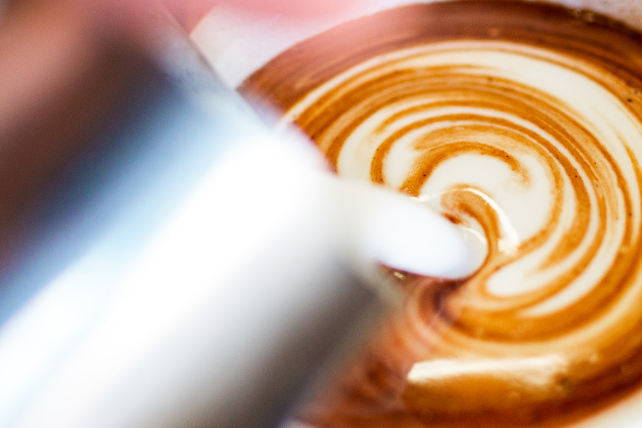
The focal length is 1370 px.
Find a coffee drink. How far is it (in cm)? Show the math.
Position in the image: (539, 204)
Endpoints: (444, 2), (604, 401)
Span in the image = √((604 - 444)² + (401 - 2)²) = 430 px
True span ≈ 7.8 cm
Depth = focal length × true span / span in the image = 1370 × 7.8 / 430 = 24.9 cm
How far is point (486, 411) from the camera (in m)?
0.218
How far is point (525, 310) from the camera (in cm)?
23.2
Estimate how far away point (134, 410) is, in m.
0.163
